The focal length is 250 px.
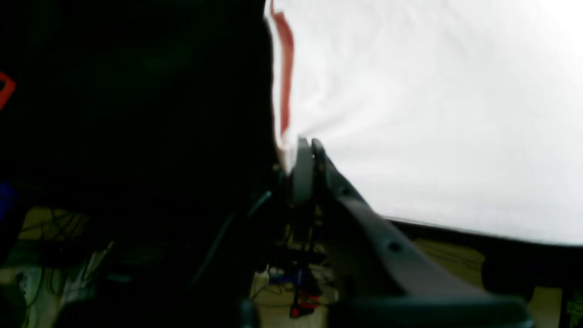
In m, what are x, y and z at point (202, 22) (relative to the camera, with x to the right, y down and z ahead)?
(-0.081, -0.126, 0.214)

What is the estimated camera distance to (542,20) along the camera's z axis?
0.241 meters

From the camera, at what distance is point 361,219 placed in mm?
72

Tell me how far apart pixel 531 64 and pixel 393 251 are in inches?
11.10

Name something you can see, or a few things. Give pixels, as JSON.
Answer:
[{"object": "T-shirt", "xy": [432, 113]}]

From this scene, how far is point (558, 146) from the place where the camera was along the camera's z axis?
206 mm

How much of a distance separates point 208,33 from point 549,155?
306mm

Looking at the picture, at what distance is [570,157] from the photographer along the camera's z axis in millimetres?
202

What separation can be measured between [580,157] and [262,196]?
0.276 meters

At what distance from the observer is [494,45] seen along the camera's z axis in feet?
0.759

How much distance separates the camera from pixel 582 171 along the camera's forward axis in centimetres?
19.8

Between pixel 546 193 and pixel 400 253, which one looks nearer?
pixel 400 253

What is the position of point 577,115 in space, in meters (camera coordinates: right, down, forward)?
(0.250, -0.046, 0.214)

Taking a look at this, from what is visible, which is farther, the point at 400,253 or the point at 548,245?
the point at 548,245

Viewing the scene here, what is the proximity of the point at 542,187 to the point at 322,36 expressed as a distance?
21.9cm

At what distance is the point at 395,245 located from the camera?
0.207ft

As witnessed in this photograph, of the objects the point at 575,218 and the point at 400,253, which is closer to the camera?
the point at 400,253

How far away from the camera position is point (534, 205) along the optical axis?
19.3cm
